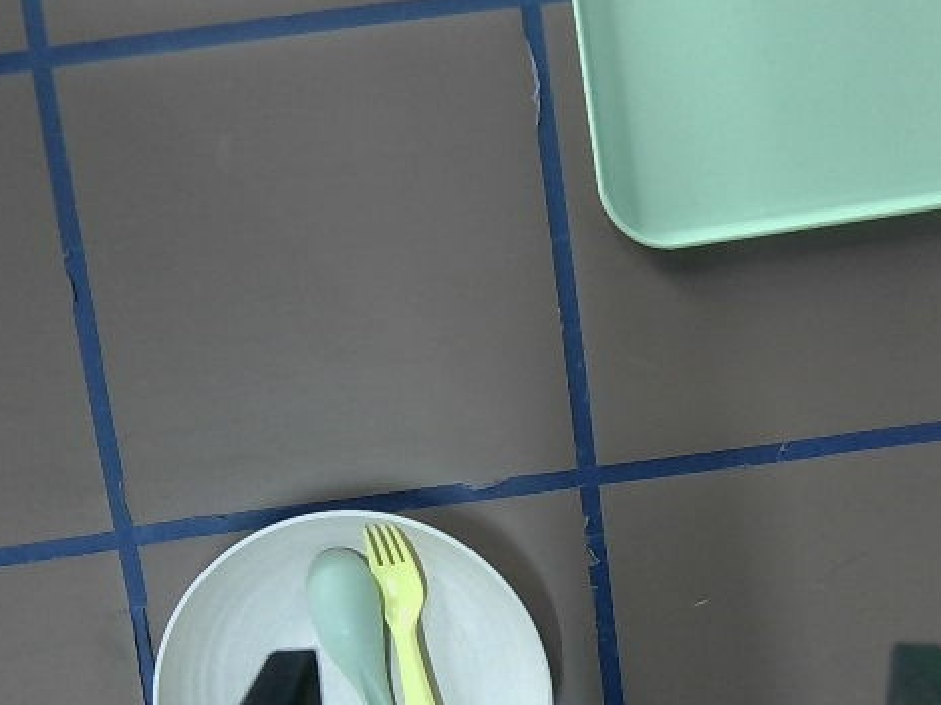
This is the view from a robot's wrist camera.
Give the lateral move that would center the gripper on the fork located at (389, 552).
left 0.092 metres
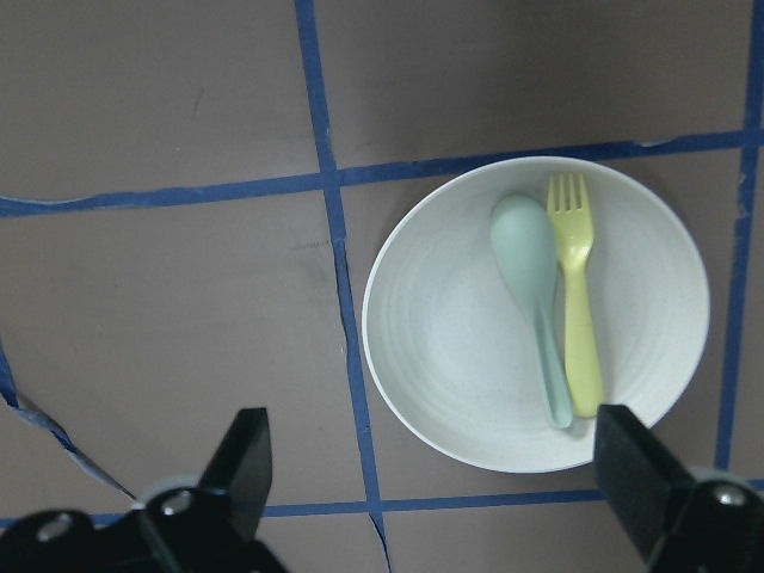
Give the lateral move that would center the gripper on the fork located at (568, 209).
right 0.082 metres
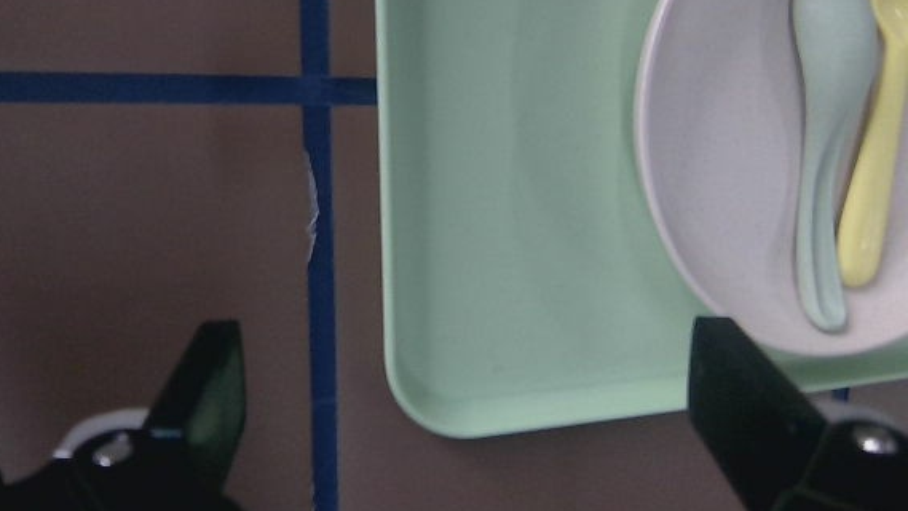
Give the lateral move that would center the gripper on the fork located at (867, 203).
right 0.171 metres
